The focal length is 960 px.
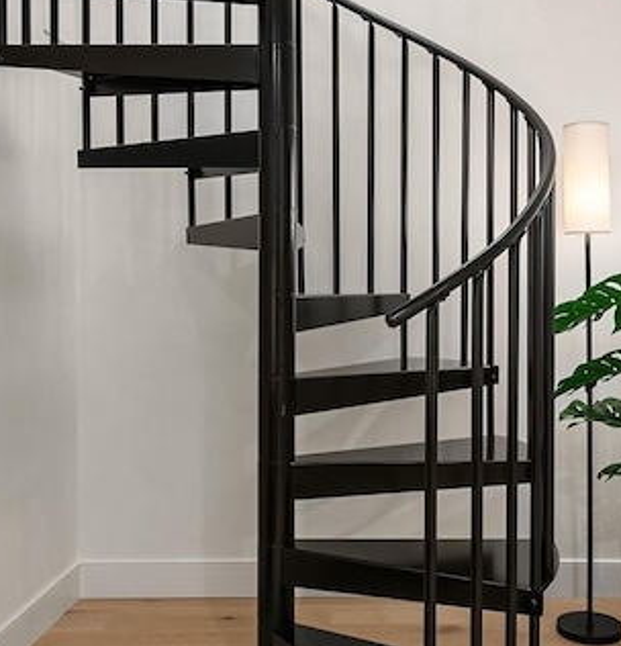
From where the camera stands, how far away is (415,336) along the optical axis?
3555mm

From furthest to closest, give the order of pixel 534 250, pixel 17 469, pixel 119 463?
pixel 119 463
pixel 17 469
pixel 534 250

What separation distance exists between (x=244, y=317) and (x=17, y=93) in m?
1.15

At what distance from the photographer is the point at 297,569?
267 centimetres

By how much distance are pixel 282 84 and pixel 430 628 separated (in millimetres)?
1439

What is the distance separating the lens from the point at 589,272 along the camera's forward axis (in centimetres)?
331

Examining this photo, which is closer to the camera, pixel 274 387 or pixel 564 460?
pixel 274 387

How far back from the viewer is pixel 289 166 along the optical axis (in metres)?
2.65

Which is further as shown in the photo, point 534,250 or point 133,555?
point 133,555

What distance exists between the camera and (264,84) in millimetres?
2621

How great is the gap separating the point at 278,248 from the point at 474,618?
3.56ft

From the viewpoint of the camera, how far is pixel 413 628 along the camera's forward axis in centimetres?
343

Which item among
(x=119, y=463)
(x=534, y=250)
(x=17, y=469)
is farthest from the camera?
(x=119, y=463)

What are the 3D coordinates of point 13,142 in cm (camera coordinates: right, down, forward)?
(-95, -59, 315)

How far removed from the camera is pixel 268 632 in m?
2.79

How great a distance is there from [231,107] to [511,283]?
1.55 metres

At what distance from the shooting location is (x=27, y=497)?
3344mm

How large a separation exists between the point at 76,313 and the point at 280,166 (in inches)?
56.4

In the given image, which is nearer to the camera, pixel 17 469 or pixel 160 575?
pixel 17 469

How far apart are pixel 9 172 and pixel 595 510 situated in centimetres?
243

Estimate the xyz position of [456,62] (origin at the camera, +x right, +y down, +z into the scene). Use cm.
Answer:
(47, -84, 299)

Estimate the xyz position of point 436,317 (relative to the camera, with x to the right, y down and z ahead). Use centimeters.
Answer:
(27, -1, 208)

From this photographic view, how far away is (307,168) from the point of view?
12.1 ft
